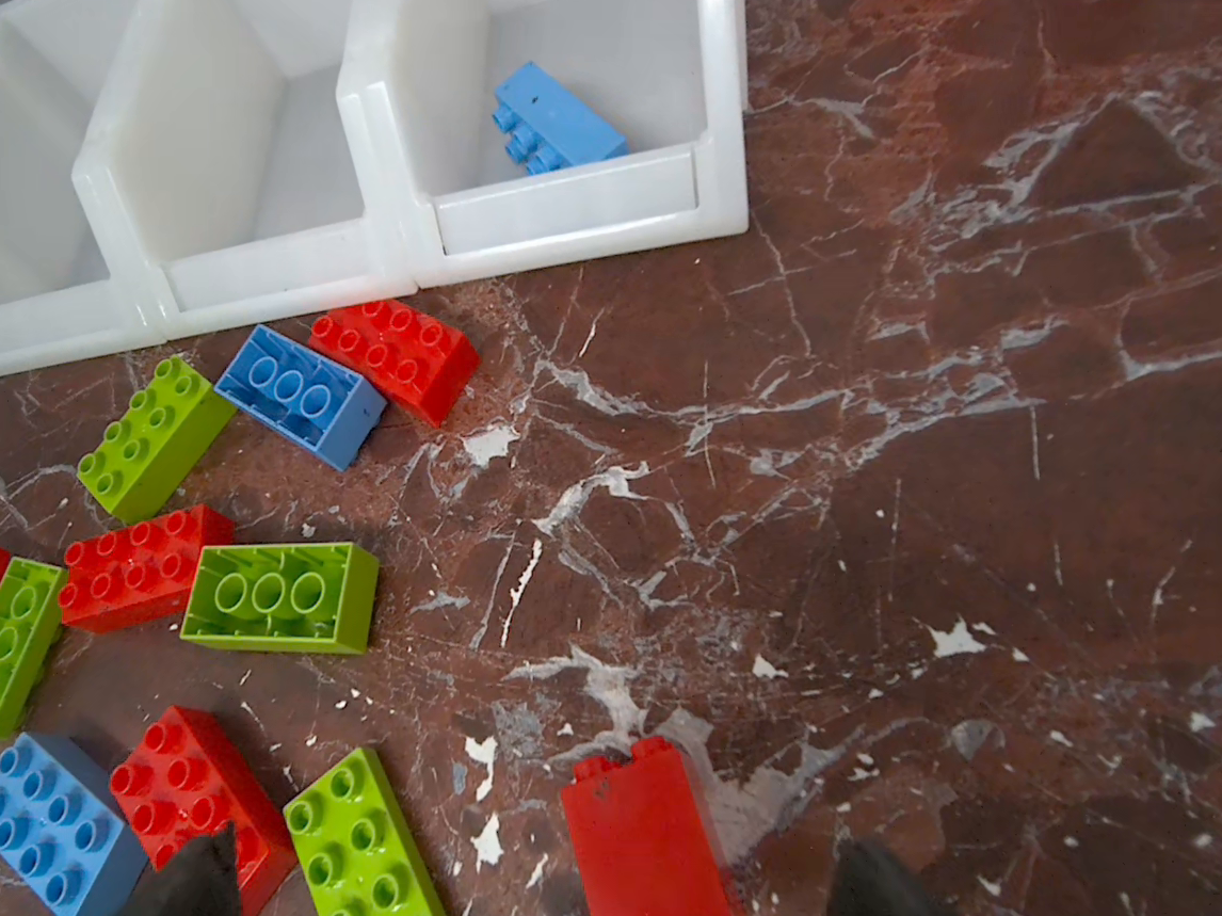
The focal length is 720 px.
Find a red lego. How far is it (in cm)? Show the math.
Pixel: (644, 851)
Edge pixels: (581, 873), (709, 831)
Span in pixels = √((709 − 581)² + (873 − 831)²) = 135 px
True span ≈ 3.2 cm
Distance from the camera = focal length × true span / span in pixels = 720 × 3.2 / 135 = 17.1 cm
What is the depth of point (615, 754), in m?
0.21
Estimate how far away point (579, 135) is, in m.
0.27
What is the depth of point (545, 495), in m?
0.25
